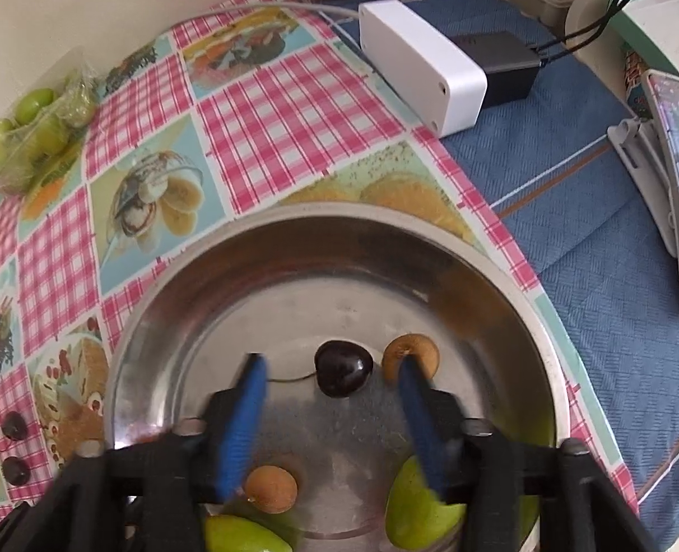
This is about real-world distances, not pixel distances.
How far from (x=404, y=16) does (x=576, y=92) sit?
0.152 meters

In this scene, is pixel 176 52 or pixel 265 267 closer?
pixel 265 267

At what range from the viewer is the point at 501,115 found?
202mm

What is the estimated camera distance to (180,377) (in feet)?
0.587

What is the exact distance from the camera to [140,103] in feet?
0.862

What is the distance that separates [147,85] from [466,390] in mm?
381

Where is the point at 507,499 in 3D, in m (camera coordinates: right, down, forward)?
(0.033, 0.043, 0.050)

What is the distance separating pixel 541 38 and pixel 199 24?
0.365 m

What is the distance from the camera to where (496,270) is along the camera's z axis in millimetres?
141

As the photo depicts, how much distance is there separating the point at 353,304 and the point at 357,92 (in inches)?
6.05

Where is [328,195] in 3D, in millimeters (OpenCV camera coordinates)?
(-7, -48, 200)

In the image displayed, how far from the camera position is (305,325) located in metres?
0.181

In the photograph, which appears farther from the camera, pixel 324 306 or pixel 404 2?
pixel 404 2

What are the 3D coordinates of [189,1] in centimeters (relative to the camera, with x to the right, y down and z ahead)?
(-18.0, -33.3, 28.9)

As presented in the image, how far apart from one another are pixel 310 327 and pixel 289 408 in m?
0.045

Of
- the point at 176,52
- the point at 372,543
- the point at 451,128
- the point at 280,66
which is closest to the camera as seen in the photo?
the point at 372,543

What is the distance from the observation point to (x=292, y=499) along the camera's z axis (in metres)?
0.141

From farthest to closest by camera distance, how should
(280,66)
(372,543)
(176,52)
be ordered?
1. (176,52)
2. (280,66)
3. (372,543)

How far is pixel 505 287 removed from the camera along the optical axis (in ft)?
0.454

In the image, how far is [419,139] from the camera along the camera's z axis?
205 millimetres

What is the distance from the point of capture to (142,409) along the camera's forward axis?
0.164 meters

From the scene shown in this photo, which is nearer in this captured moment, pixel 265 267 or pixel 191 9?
pixel 265 267

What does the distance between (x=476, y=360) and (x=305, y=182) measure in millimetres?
141
